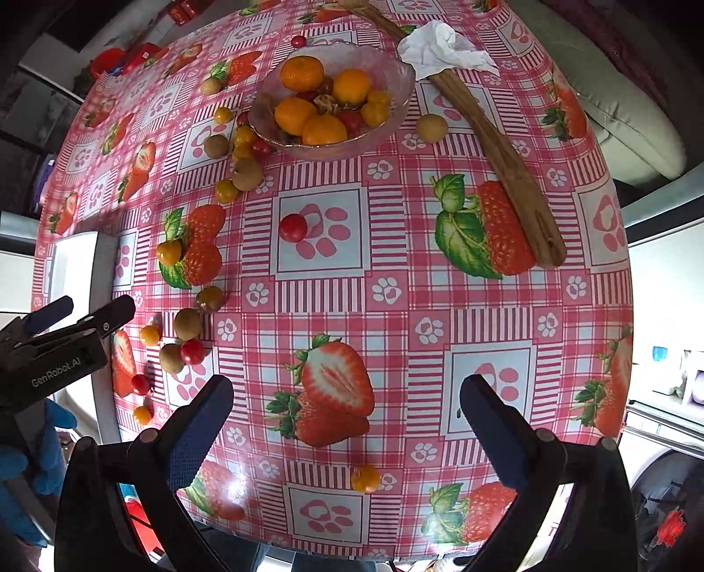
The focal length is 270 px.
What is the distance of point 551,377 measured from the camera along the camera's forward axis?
0.518 feet

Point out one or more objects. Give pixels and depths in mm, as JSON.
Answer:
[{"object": "lone orange berry", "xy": [364, 478], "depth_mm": 166}]

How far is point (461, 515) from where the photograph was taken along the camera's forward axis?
6.34 inches

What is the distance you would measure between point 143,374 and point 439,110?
0.38m

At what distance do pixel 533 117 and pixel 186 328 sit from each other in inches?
14.16

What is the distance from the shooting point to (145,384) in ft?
0.68

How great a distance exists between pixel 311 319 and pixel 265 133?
14.3 centimetres

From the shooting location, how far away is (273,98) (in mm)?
175

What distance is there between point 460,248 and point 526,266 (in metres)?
0.06

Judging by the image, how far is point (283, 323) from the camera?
0.645ft

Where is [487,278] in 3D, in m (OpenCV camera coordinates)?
(0.100, -0.015, 0.173)

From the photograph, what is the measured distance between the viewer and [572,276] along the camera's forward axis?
155mm

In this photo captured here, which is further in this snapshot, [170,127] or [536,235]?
[170,127]

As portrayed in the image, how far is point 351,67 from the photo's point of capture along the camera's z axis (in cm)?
16.7

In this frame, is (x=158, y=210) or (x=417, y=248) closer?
(x=417, y=248)

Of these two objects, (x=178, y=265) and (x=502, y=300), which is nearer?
(x=502, y=300)

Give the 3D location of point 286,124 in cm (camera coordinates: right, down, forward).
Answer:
(-4.6, -13.6, 17.5)

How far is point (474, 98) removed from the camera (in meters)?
0.18
